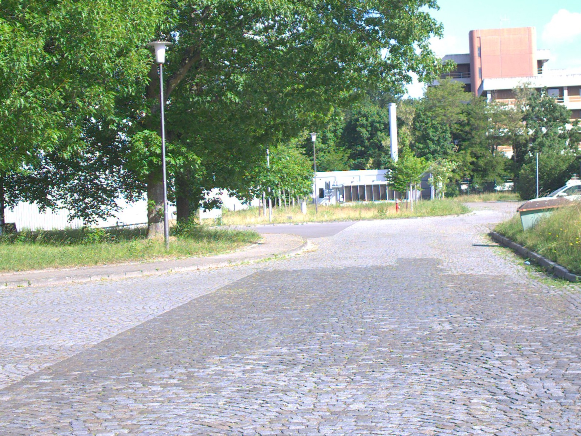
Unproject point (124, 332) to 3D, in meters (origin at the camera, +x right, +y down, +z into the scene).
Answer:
(-1.90, 1.30, 14.21)

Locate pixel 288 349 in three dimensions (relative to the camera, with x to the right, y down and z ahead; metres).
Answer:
(-0.02, 1.28, 12.18)

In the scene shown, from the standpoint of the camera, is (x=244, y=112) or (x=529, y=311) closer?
(x=529, y=311)

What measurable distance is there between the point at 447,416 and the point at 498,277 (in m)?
14.0

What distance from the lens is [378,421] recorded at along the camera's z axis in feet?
26.8

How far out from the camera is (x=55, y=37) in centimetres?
2343

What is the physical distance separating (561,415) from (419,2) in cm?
2701

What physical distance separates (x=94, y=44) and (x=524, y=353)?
14.4 metres

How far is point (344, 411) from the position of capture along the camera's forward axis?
861 cm

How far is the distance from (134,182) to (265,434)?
1226 inches

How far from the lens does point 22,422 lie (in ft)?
27.8

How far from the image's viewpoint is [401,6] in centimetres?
3490

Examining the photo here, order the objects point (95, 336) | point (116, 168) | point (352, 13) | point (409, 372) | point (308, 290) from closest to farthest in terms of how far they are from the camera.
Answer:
point (409, 372) < point (95, 336) < point (308, 290) < point (352, 13) < point (116, 168)

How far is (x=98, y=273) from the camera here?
25726 millimetres

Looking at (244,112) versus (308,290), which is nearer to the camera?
(308,290)

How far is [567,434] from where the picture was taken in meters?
7.73

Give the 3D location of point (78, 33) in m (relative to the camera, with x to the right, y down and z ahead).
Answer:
(-4.43, -3.83, 25.90)

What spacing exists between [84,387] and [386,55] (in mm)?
27690

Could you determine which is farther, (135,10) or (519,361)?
(135,10)

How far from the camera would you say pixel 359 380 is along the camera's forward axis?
1000 centimetres

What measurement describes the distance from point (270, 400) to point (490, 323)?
5.67 metres

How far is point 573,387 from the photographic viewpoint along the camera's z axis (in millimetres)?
9498

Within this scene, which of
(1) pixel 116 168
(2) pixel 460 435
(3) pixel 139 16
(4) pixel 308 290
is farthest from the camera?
(1) pixel 116 168
